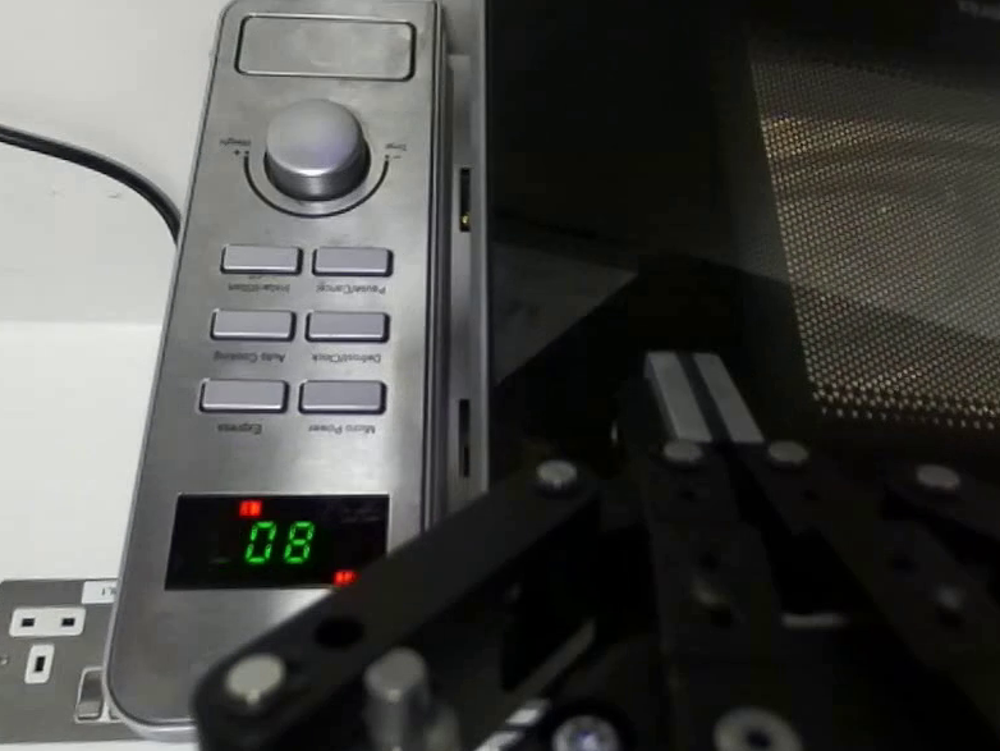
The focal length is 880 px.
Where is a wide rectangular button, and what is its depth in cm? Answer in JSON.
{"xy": [335, 326], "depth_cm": 25.4}
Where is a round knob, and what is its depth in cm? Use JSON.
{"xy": [312, 137], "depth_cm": 27.1}
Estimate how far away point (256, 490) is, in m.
0.231
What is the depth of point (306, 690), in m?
0.083
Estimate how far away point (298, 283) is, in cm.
26.0
